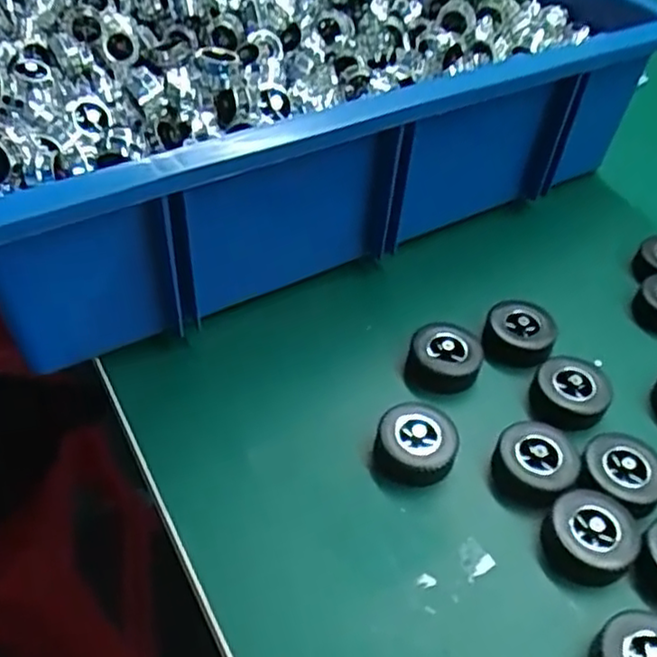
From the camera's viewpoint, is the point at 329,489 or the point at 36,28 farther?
the point at 36,28

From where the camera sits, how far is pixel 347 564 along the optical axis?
292 mm

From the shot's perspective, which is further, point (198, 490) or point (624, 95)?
point (624, 95)

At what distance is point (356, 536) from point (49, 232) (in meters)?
0.181

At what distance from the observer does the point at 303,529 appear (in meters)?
0.305

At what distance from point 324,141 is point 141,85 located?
4.03 inches

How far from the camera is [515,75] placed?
0.397 m

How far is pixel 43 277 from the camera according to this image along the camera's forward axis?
0.984ft

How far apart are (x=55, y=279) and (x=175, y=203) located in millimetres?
63

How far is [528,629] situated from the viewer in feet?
0.915

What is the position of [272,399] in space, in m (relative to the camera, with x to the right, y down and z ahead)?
(-0.029, 0.036, 0.353)

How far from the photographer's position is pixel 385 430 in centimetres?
32.7

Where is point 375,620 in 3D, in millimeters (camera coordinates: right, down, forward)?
(19, 117, 276)

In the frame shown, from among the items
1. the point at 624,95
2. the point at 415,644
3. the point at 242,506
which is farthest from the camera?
the point at 624,95

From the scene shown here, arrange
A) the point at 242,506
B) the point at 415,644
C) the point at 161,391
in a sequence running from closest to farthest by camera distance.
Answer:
the point at 415,644 → the point at 242,506 → the point at 161,391

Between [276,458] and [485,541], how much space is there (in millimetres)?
103

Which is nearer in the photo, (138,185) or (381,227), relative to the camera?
(138,185)

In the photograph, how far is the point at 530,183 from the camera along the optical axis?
1.579 ft

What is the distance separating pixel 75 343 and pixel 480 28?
0.350 metres

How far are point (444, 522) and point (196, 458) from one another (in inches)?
4.65

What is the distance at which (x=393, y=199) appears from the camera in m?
0.396

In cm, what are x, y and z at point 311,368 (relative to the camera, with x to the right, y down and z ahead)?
(-0.9, 2.1, 36.8)

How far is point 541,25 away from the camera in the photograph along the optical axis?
48.1 cm
